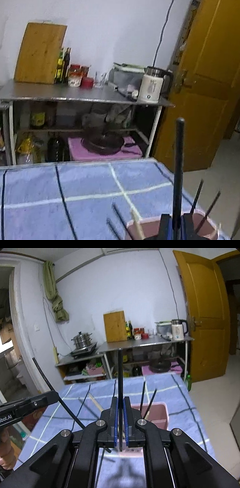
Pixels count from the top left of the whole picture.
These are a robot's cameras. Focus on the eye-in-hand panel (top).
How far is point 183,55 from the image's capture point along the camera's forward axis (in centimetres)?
144.1

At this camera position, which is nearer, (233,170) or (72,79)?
(72,79)

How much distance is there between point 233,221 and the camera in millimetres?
1358

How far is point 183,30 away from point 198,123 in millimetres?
876

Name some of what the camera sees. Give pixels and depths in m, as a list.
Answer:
- cutting board (40,52): 1.388 m
- metal counter (76,96): 1.267 m
- yellow door (211,68): 1.564 m
- white kettle (152,87): 1.364 m

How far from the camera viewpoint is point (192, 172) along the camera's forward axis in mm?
1975

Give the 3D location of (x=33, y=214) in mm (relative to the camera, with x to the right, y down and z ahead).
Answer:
(-210, 197, 414)

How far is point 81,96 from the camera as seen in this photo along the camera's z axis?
1287 millimetres

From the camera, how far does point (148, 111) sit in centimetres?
173.3

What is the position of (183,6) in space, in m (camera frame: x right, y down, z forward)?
(0.477, -1.051, 1.620)

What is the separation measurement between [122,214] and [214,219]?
1.274 meters

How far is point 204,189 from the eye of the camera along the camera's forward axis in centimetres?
173.6

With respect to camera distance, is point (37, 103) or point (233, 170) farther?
point (233, 170)

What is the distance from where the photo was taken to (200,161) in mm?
2011

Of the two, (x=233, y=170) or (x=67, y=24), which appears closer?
(x=67, y=24)

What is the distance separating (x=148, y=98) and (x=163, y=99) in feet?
0.604

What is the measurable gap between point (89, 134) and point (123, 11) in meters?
0.997

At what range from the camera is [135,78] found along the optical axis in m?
1.524
